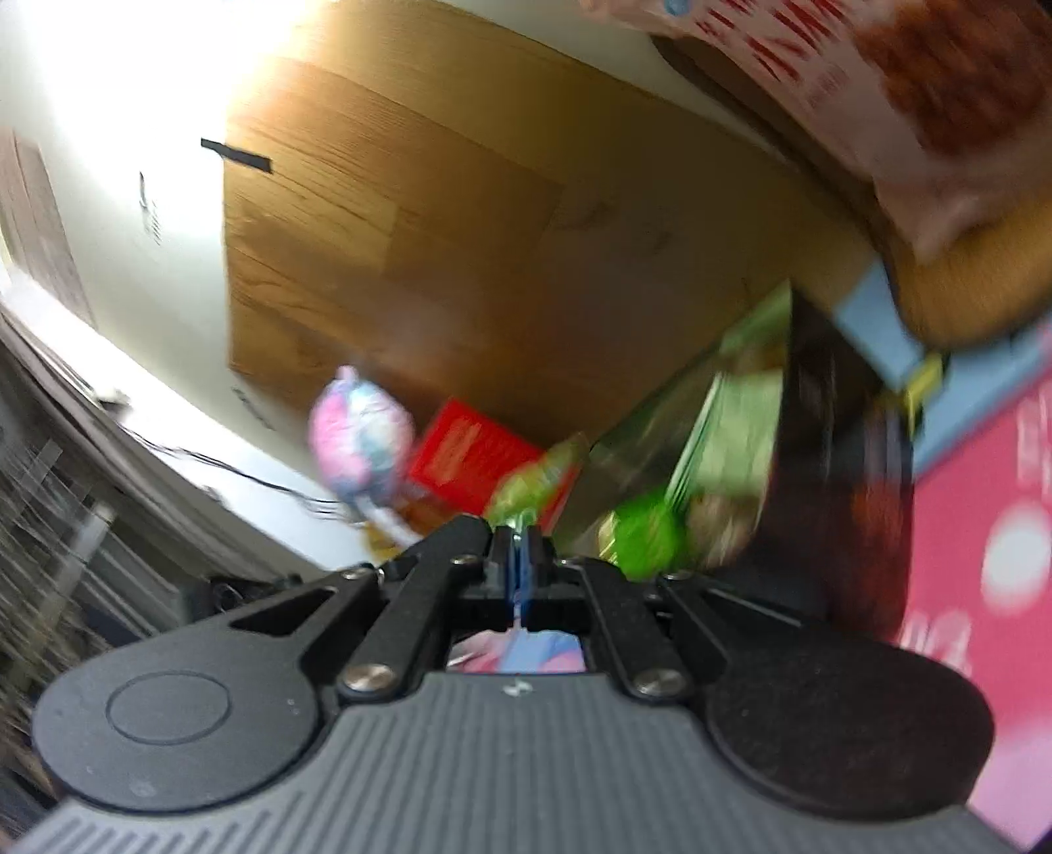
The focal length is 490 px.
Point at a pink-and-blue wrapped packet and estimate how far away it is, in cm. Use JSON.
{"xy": [362, 441], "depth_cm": 52.4}
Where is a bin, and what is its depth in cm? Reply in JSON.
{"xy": [737, 421], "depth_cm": 16.2}
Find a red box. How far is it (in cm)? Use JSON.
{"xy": [474, 447], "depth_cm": 49.2}
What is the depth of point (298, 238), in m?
0.451
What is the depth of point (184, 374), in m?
0.820
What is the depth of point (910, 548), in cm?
13.6
